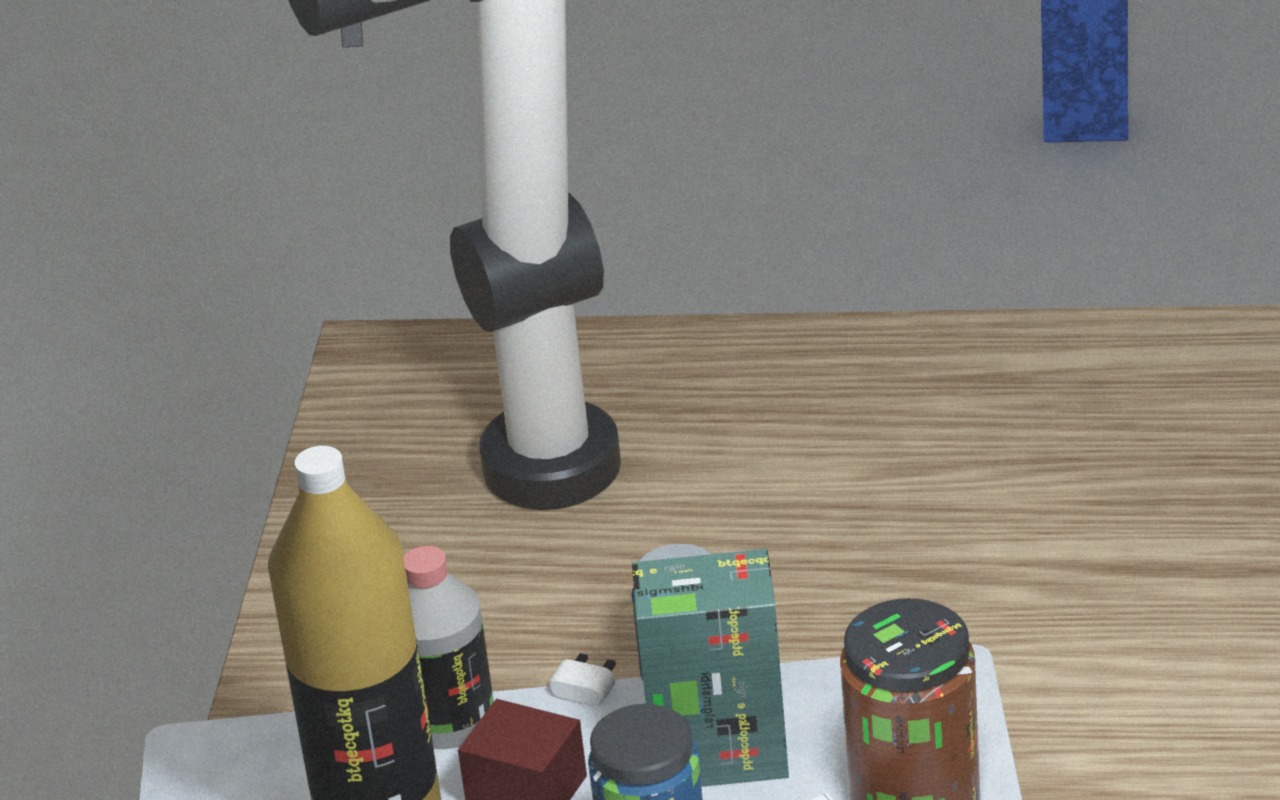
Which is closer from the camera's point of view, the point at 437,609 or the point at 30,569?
the point at 437,609

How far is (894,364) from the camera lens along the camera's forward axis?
2816 millimetres

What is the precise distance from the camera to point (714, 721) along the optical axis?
7.841ft

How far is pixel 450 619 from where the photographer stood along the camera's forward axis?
242.4 cm

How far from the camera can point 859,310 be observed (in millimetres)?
4364

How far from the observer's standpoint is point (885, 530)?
2642 millimetres

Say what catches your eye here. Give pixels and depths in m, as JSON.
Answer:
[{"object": "jar", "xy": [644, 756], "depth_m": 2.261}, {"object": "charger", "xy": [583, 680], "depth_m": 2.497}]

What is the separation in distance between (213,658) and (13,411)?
1.928 feet

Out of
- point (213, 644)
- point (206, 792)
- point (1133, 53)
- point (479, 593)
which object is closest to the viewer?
point (206, 792)

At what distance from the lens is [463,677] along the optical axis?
8.032 ft

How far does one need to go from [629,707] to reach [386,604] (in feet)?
0.57

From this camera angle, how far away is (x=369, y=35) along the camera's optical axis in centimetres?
503.3

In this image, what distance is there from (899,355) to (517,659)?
460mm

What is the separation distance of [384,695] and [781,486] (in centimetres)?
49.3

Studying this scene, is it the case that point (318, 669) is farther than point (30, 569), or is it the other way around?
point (30, 569)

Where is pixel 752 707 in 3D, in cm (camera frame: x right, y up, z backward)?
(7.6, -20.9, -238.5)

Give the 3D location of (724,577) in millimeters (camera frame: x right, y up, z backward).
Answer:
(57, -119, -2362)

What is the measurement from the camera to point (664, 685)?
93.27 inches
